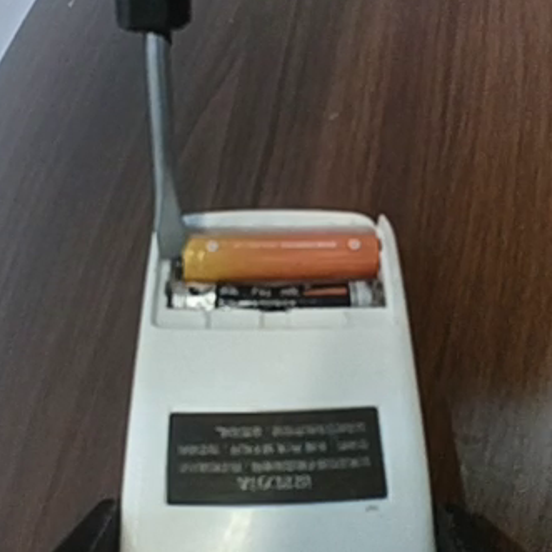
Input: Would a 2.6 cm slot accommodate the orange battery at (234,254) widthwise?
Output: yes
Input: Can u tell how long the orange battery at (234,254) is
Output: 4.1 cm
